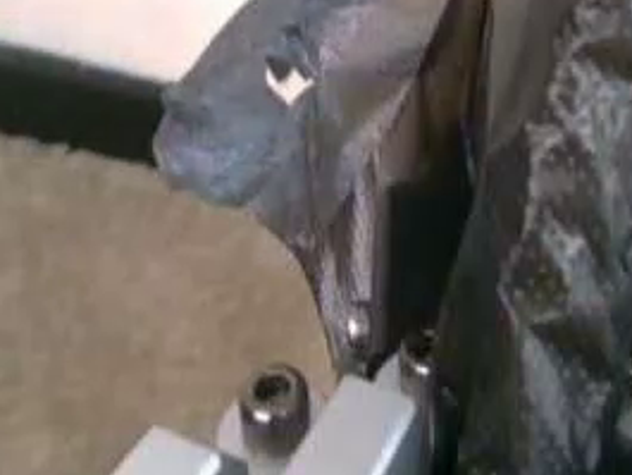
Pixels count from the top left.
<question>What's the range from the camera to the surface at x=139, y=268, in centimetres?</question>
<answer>47.9 cm.</answer>
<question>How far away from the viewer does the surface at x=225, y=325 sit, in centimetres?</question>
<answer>48.7 cm.</answer>
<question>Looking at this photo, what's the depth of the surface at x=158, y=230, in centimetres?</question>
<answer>49.4 cm.</answer>
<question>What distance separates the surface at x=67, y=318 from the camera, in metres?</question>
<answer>0.448 m.</answer>
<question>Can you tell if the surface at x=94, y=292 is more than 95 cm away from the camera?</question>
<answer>Nope.</answer>
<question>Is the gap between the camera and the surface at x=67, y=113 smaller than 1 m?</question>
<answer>Yep.</answer>
